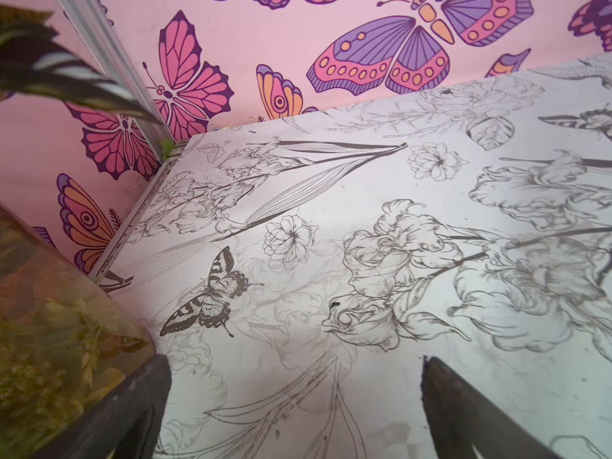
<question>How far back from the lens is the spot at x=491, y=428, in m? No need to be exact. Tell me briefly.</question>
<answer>Seen from the camera, the spot at x=491, y=428 lies at a depth of 0.06 m.</answer>
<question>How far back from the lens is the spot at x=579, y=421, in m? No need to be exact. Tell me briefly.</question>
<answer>Seen from the camera, the spot at x=579, y=421 lies at a depth of 0.14 m.</answer>
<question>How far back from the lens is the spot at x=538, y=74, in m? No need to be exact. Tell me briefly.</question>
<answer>Seen from the camera, the spot at x=538, y=74 lies at a depth of 0.36 m.</answer>
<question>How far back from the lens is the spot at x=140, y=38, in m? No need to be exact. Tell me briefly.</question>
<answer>Seen from the camera, the spot at x=140, y=38 lies at a depth of 0.38 m.</answer>
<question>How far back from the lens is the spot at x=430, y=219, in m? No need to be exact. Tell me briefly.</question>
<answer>Seen from the camera, the spot at x=430, y=219 lies at a depth of 0.24 m.</answer>
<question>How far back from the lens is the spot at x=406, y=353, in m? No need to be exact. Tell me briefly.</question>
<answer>Seen from the camera, the spot at x=406, y=353 lies at a depth of 0.17 m.</answer>
